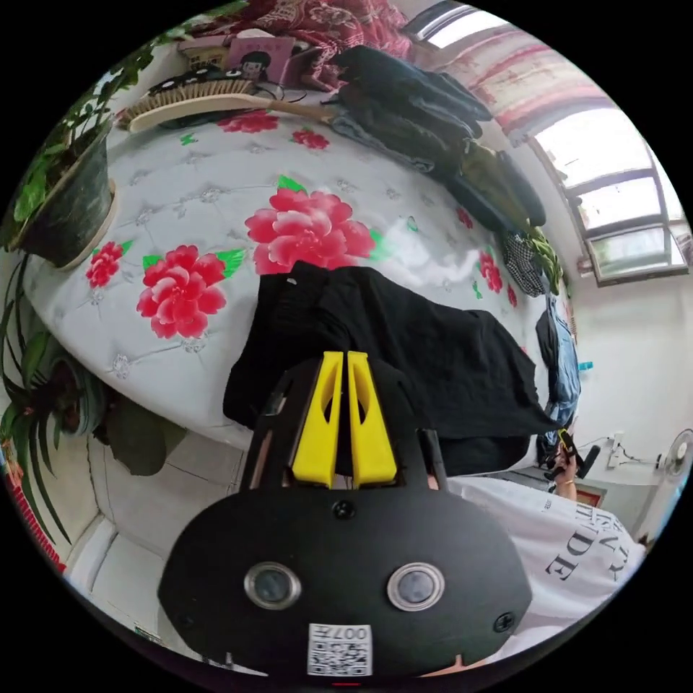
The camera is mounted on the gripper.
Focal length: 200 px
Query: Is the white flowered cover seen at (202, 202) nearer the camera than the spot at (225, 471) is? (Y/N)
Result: Y
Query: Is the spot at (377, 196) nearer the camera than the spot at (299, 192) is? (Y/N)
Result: N
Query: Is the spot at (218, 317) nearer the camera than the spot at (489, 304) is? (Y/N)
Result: Y
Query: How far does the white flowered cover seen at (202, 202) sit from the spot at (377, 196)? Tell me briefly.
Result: About 0.355 metres apart.
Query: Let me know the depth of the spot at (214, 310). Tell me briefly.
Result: Depth: 0.249 metres.
